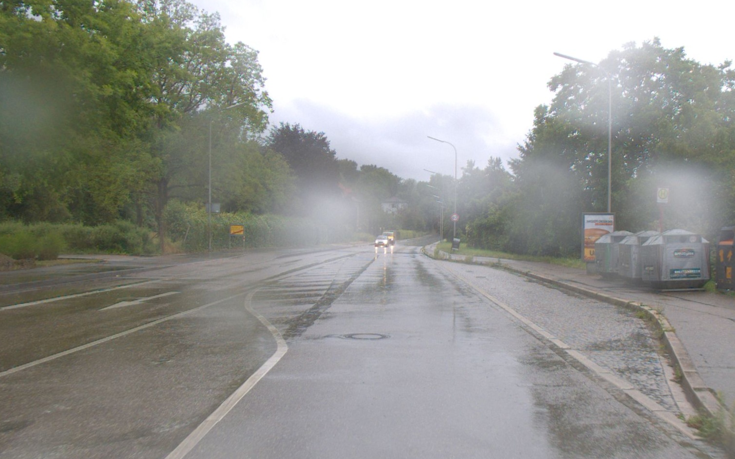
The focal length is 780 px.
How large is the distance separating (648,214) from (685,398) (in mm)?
34781

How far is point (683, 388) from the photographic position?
810 centimetres

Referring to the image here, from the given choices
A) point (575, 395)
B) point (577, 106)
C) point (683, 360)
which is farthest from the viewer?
point (577, 106)

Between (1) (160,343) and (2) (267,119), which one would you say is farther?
(2) (267,119)

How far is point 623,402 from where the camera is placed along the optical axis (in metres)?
7.39

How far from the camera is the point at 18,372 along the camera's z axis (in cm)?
865

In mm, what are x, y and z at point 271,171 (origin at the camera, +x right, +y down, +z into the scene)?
(-8442, -4825, 69501)

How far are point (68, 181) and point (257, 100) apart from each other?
1857 inches

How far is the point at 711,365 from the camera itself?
8.83 m

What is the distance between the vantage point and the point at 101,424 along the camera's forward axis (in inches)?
249

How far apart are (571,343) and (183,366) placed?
5.61m

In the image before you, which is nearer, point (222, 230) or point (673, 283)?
point (673, 283)

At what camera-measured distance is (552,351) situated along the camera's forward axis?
34.8 ft

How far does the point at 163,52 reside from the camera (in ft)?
87.9

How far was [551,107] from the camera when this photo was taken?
4745 centimetres

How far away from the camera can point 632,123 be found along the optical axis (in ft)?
136

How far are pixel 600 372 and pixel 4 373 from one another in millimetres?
6585

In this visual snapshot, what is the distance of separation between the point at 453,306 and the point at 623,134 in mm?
23543

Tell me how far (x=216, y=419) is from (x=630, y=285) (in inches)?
770

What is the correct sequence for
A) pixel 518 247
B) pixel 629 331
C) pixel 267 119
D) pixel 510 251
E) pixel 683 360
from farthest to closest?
pixel 267 119, pixel 518 247, pixel 510 251, pixel 629 331, pixel 683 360

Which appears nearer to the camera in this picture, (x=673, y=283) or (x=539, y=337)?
(x=539, y=337)

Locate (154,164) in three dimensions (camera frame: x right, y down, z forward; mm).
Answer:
(-16564, -4817, 62185)

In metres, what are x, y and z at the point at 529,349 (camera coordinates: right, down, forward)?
(2.26, 1.60, 10.87)
